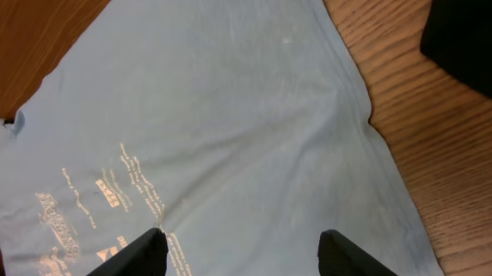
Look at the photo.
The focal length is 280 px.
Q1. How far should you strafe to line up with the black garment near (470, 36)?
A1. Around 14.4 cm right.

